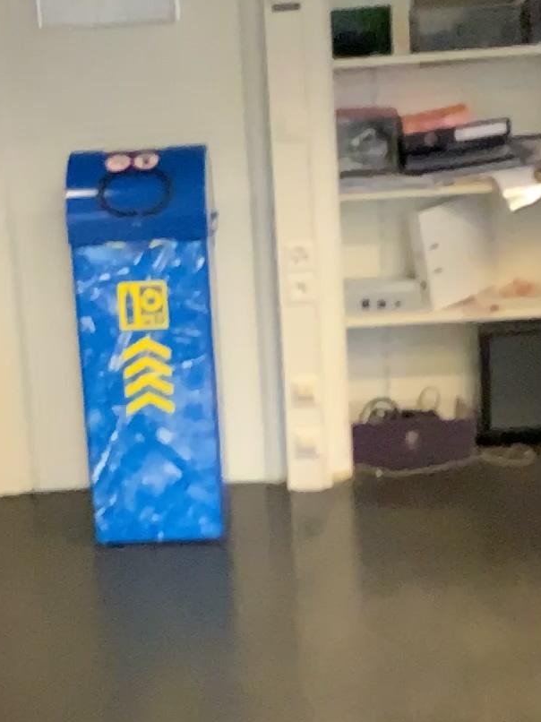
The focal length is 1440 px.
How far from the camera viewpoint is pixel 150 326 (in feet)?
12.6

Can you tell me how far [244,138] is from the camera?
4.19m

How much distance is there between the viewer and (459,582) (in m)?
3.67

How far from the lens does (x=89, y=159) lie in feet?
12.6

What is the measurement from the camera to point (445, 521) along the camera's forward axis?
13.5ft

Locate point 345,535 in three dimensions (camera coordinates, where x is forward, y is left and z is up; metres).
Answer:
(4.04, -0.20, -0.48)

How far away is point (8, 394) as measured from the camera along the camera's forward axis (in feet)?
14.4

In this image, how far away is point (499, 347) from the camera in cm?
462

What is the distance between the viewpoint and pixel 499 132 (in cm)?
442

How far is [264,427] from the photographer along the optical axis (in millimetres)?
4336
